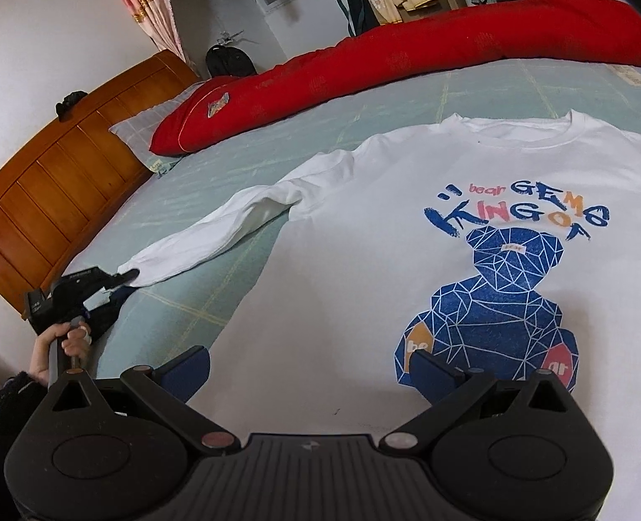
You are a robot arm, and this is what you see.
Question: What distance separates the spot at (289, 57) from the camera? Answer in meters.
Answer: About 2.268 m.

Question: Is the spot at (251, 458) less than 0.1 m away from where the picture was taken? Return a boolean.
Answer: true

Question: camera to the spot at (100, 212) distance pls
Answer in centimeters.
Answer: Around 107.3 cm.

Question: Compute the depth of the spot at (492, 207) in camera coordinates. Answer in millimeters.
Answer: Roughly 206 mm from the viewpoint.

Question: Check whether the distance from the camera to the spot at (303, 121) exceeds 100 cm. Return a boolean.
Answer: false

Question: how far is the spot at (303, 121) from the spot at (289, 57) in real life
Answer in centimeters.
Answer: 219.2 cm

